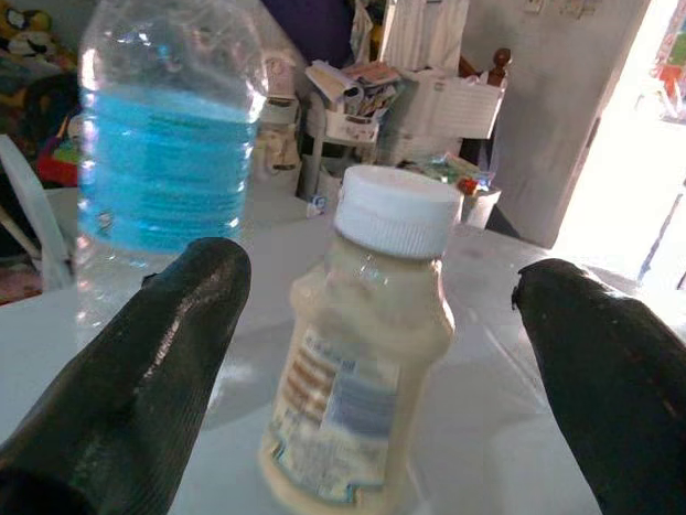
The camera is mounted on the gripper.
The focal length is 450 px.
What's the depth of the white cap @ [397, 214] in this frame? Tell me briefly.
The white cap @ [397, 214] has a depth from the camera of 5.2 inches.
Give me the range from the camera to pixel [531, 281]. Tell me briefly.
In this image, the depth of pixel [531, 281] is roughly 3.8 inches.
Judging from the image, how far is the white cap @ [397, 214] from pixel [181, 86]? Tell me briefly.
The white cap @ [397, 214] and pixel [181, 86] are 3.2 inches apart.
Compute the norm of the vector from pixel [214, 100] to pixel [109, 351]. Tell me briefly.
Pixel [214, 100] and pixel [109, 351] sit about 4.2 inches from each other.
